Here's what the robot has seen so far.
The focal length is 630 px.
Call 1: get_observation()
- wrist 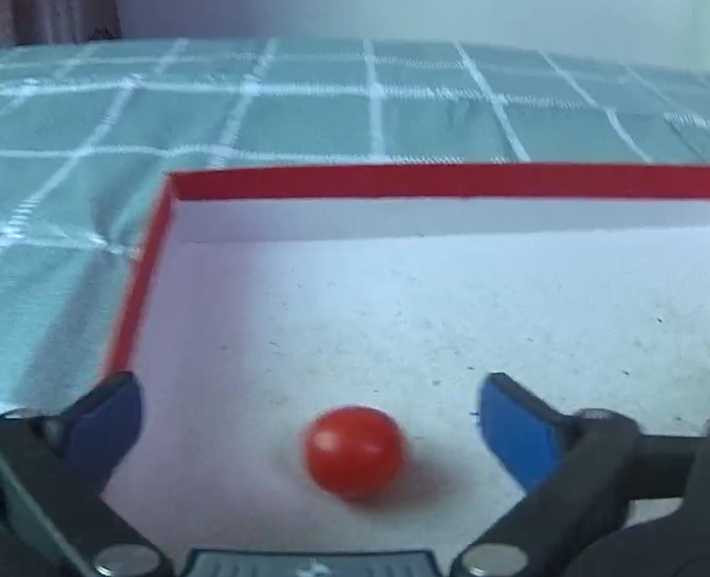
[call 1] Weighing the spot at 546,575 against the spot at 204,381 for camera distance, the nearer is the spot at 546,575.
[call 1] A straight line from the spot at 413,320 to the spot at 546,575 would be one hundred sixty-nine millimetres long.
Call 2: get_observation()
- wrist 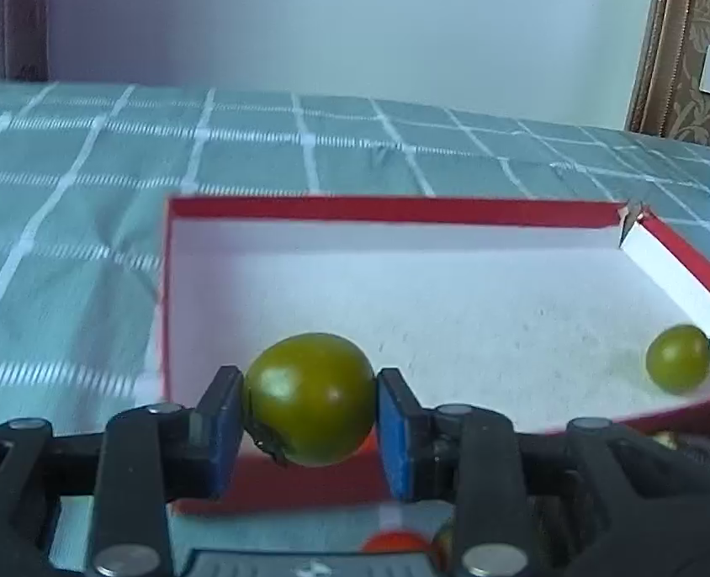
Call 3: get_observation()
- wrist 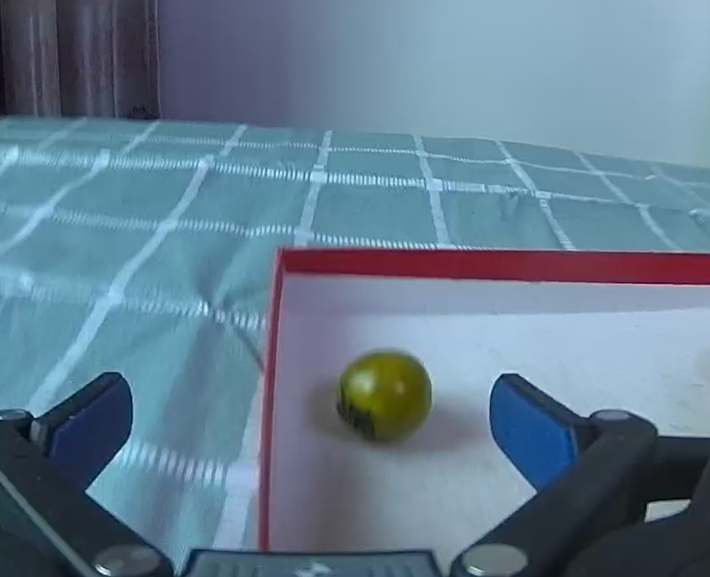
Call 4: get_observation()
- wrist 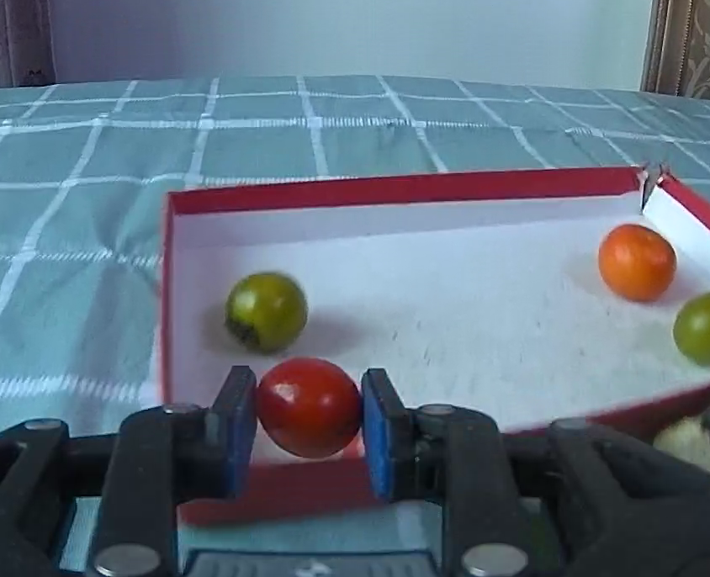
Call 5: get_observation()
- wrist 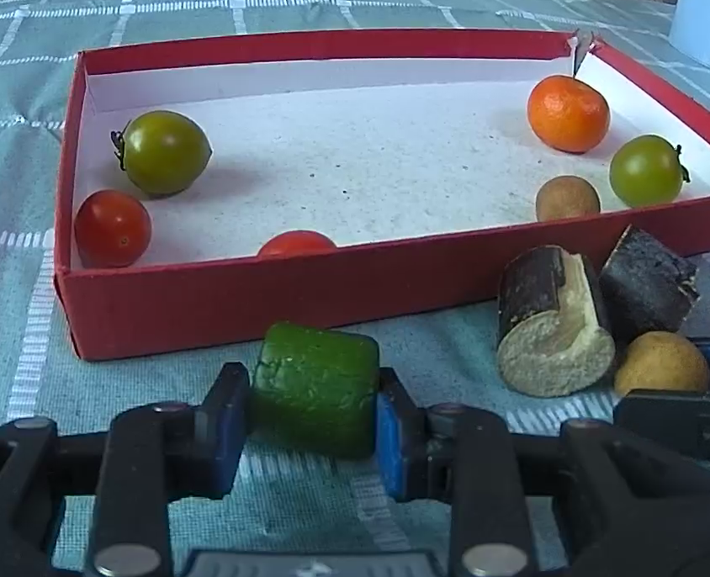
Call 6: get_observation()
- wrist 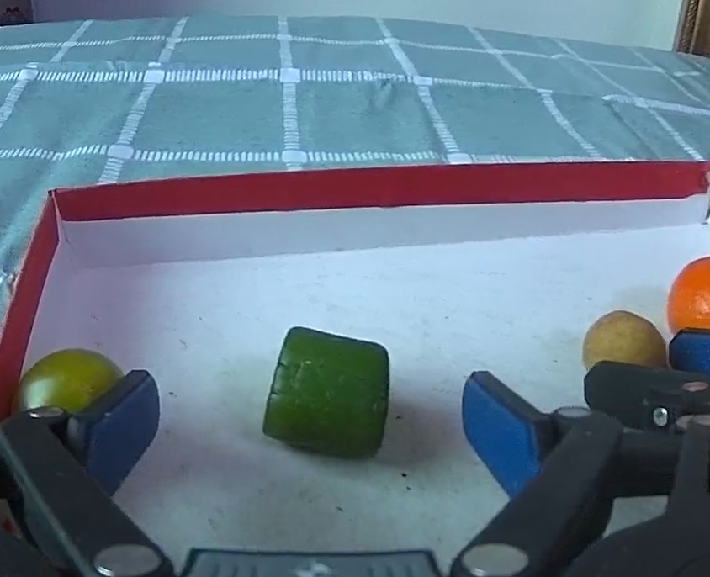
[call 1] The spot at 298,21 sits one thousand ninety-eight millimetres from the camera.
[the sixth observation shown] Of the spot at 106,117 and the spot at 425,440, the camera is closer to the spot at 425,440.
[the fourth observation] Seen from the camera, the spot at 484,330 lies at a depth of two hundred eighty-eight millimetres.
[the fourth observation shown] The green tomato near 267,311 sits two hundred fifty millimetres from the camera.
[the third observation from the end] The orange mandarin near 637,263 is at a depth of three hundred three millimetres.
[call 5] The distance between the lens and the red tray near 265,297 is one hundred seventy-four millimetres.
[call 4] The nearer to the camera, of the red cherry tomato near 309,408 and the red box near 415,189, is the red cherry tomato.
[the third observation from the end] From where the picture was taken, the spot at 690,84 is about nine hundred eighty-four millimetres away.
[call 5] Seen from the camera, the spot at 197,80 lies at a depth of three hundred eight millimetres.
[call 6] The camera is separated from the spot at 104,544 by sixty-four millimetres.
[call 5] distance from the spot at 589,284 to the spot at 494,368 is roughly thirty-eight millimetres
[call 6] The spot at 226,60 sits four hundred seventeen millimetres from the camera.
